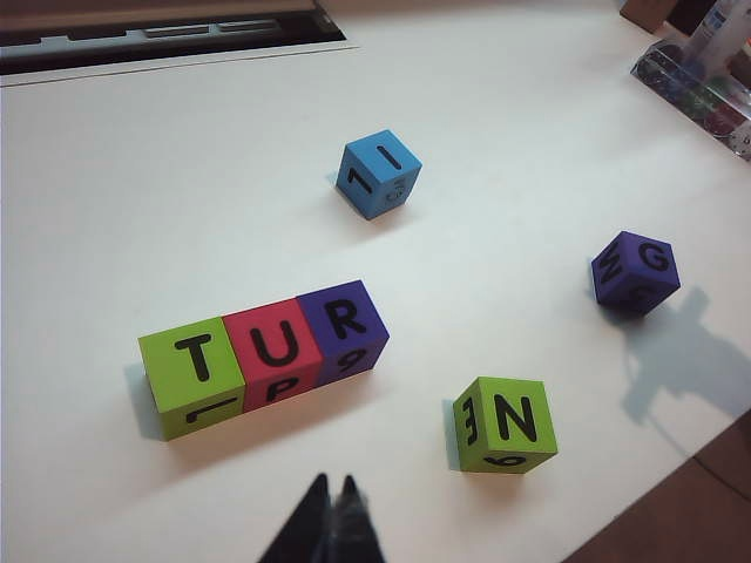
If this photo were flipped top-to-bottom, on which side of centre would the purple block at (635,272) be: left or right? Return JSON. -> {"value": "right"}
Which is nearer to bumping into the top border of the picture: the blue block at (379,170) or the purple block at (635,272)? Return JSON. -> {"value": "the blue block"}
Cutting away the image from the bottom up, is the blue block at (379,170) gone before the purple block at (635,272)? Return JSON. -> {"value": "no"}
